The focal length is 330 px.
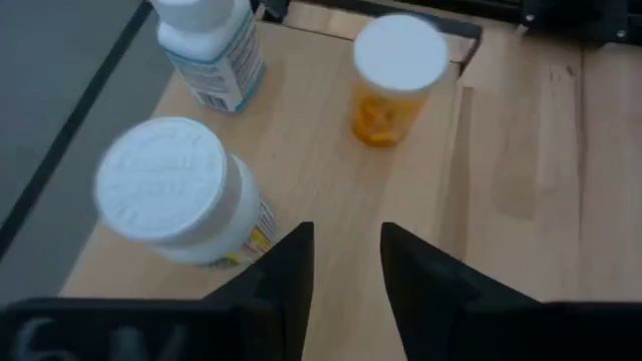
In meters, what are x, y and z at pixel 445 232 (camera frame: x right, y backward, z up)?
(0.128, -0.339, -0.051)

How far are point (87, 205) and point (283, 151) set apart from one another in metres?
1.355

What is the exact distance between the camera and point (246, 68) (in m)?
0.198

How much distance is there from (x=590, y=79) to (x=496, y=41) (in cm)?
12.2

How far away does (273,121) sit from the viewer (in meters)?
0.216

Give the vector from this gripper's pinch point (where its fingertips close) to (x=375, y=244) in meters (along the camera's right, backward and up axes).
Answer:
(0.020, -0.079, -0.016)

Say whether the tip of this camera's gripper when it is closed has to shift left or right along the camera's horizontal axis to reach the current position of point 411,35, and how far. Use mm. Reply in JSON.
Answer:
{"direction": "right", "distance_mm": 33}

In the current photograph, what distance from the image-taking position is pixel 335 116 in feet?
0.714

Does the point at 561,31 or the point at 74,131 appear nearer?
the point at 561,31

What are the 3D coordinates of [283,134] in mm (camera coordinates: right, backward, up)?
(-26, -213, 32)

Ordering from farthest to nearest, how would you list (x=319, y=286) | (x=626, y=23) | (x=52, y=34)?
(x=52, y=34) > (x=626, y=23) > (x=319, y=286)

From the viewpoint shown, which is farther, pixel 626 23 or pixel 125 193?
pixel 626 23

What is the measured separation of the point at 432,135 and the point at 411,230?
0.065 m

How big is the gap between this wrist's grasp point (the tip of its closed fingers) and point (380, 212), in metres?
0.089

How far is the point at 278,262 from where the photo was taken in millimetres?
75

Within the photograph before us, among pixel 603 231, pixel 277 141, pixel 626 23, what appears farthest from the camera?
pixel 626 23

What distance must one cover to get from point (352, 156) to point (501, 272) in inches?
8.84

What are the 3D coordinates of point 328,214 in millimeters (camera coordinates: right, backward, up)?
(3, -195, -18)

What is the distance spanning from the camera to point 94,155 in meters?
1.312

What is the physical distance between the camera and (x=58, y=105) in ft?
4.606

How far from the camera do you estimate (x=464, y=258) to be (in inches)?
12.96

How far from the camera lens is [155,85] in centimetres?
143.5

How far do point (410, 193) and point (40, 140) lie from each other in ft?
5.547

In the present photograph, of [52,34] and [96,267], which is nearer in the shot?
[96,267]

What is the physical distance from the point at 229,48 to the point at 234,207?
10.0 cm

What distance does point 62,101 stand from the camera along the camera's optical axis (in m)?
1.410

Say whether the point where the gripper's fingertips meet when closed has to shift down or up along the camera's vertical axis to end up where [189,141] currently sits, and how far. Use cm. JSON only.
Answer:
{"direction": "up", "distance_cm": 3.3}
